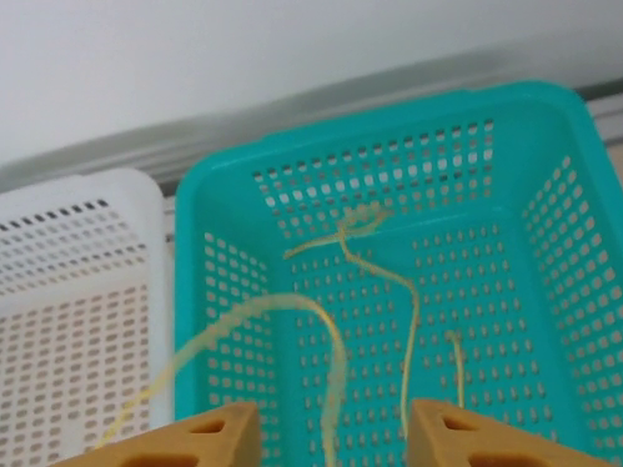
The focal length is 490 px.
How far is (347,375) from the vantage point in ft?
1.171

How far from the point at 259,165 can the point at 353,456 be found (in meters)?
0.210

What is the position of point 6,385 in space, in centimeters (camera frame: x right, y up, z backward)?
(-25.7, -12.8, -41.9)

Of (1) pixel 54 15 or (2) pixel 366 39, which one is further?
(2) pixel 366 39

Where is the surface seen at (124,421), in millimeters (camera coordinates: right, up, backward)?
(-145, -145, -380)

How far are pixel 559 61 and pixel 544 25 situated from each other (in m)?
0.052

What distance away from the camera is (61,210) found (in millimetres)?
371

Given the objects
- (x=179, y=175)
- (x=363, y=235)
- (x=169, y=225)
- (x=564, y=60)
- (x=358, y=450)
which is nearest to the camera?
(x=358, y=450)

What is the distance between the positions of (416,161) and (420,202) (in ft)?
0.139

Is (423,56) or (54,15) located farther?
(423,56)

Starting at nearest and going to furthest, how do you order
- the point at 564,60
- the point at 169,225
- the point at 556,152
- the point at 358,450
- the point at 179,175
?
the point at 556,152
the point at 358,450
the point at 169,225
the point at 564,60
the point at 179,175

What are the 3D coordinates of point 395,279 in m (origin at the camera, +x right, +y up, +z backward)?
(0.064, -0.035, -0.376)

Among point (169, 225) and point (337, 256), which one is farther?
point (337, 256)

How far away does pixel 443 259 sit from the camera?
1.227 ft

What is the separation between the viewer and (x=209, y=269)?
323mm

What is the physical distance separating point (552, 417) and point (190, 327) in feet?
0.786

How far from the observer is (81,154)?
19.06 inches

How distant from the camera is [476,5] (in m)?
0.362

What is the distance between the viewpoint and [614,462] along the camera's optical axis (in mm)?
274

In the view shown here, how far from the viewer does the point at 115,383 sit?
39.5 cm

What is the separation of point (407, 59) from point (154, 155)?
0.851ft

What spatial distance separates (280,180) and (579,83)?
310 mm

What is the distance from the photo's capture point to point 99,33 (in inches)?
14.05
